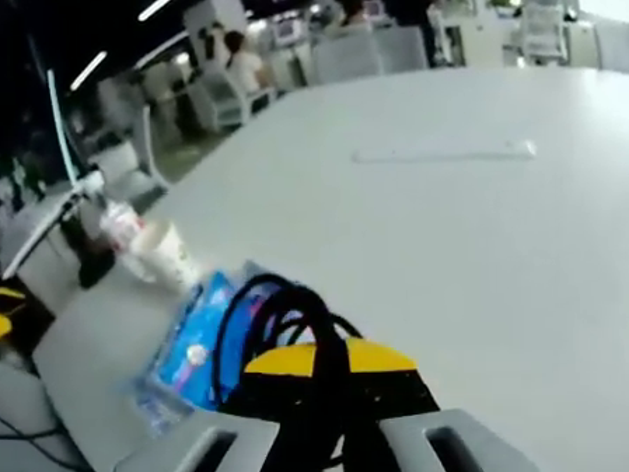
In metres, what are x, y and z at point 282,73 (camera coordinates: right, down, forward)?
(-0.361, -1.763, 2.892)

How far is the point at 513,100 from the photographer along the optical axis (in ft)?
1.622

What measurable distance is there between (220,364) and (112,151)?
193.6 centimetres

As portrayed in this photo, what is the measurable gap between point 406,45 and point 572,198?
884 mm

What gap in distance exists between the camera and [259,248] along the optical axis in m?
0.378

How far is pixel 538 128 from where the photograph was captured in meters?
0.387

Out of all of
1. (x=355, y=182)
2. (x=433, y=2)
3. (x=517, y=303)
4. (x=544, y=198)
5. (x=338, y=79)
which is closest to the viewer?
(x=517, y=303)

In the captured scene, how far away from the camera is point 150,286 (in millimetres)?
386

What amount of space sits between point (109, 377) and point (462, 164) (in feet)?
1.809

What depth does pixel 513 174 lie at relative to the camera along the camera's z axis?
12.89 inches

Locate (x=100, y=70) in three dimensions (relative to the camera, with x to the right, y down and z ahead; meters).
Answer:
(-3.343, -2.432, 3.159)

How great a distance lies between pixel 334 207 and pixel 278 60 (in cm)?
313.5

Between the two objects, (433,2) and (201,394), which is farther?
(433,2)

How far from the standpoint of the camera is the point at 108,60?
3163 millimetres

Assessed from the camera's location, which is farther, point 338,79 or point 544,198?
point 338,79

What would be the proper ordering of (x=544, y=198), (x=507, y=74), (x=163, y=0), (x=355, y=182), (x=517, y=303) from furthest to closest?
1. (x=163, y=0)
2. (x=507, y=74)
3. (x=355, y=182)
4. (x=544, y=198)
5. (x=517, y=303)

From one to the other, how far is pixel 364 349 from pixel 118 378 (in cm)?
33.1

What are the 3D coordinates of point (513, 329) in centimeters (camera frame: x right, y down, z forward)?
(16.0, 8.0, 19.4)

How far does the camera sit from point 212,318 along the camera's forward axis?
269mm

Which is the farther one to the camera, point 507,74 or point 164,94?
point 164,94

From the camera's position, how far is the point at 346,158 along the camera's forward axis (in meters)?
0.491

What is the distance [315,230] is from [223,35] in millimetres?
3369

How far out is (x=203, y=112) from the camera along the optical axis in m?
3.628
